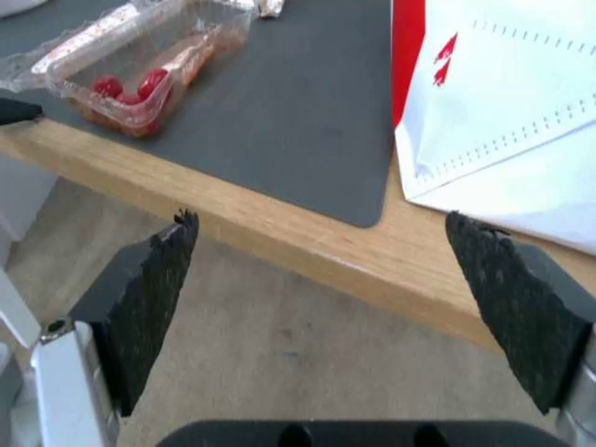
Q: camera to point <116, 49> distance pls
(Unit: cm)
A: 30.6 centimetres
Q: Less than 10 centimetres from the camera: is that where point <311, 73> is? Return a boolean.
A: False
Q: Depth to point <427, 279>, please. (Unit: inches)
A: 7.9 inches
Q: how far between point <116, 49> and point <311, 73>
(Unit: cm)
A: 20.4 centimetres
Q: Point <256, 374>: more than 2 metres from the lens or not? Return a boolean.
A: False
